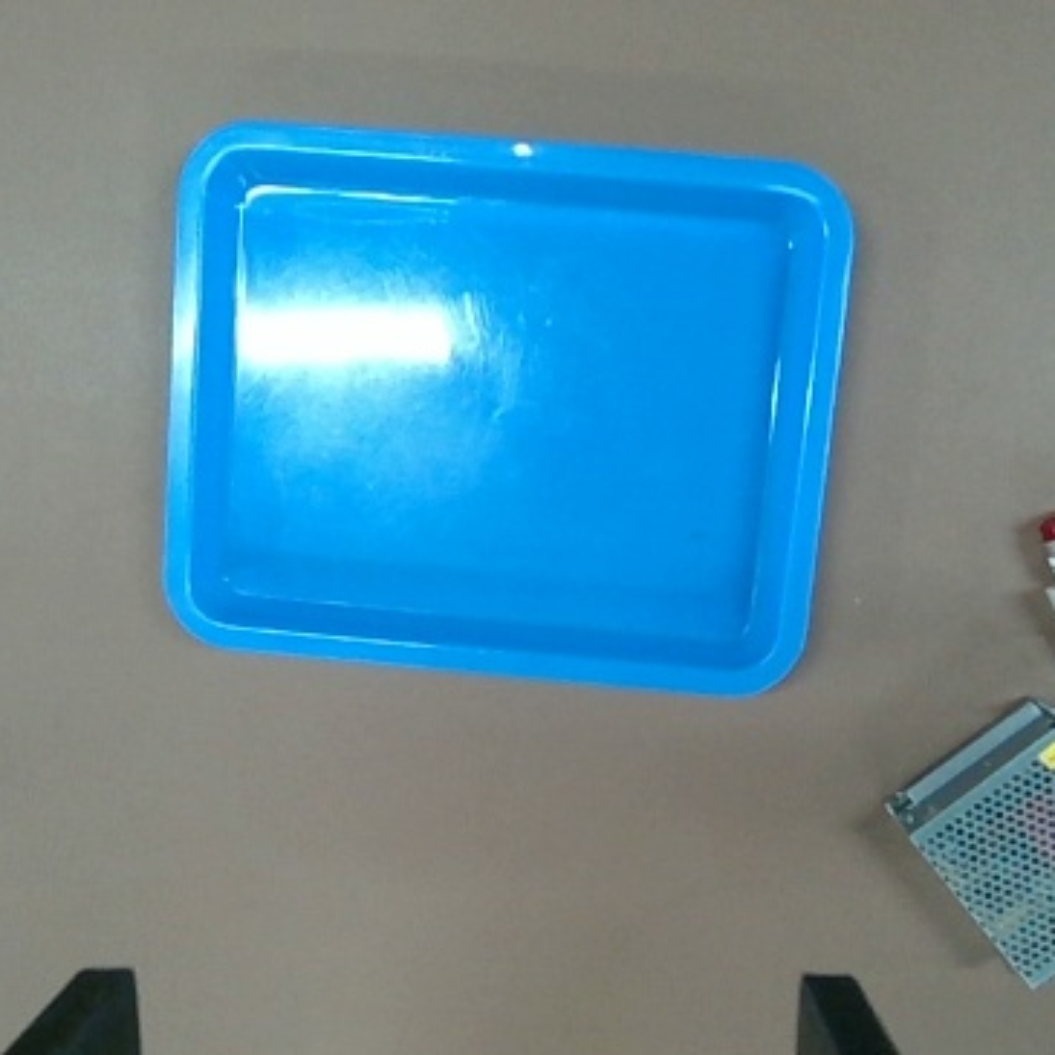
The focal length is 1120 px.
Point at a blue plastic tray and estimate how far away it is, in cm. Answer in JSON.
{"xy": [507, 391], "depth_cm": 58.7}
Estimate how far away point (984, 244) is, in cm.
56.8
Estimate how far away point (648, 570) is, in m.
0.599
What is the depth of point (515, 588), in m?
0.603
